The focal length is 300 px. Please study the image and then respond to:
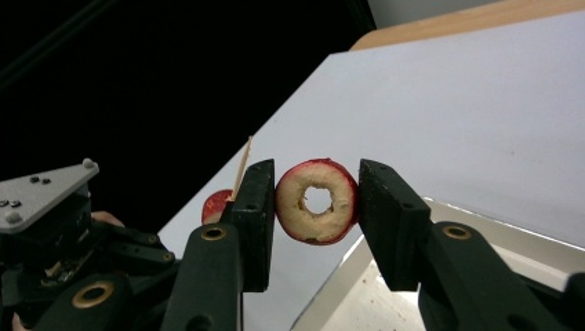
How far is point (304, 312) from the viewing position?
8.10 inches

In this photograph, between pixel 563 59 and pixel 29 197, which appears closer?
pixel 29 197

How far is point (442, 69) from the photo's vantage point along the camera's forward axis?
0.335 meters

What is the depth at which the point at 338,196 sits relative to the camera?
0.083 meters

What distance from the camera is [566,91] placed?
225 millimetres

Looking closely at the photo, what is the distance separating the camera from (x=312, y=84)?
0.526 m

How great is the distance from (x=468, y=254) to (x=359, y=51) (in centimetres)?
49.8

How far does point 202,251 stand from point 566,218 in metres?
0.206

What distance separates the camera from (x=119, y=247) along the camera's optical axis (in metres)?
0.219

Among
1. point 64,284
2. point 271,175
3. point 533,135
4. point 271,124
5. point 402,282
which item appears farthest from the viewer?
point 271,124

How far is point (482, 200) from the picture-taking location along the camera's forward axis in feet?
0.674

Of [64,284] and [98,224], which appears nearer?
[64,284]

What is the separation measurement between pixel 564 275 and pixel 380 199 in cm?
14.2

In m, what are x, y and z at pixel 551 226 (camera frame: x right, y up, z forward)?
(0.150, -0.035, 0.171)

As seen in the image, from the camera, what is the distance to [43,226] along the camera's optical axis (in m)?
0.173

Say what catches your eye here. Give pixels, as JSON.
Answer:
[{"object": "single fruit ring", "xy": [316, 202]}]

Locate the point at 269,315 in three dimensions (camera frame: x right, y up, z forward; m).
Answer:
(-0.018, -0.123, 0.246)

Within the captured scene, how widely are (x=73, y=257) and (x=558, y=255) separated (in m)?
0.283
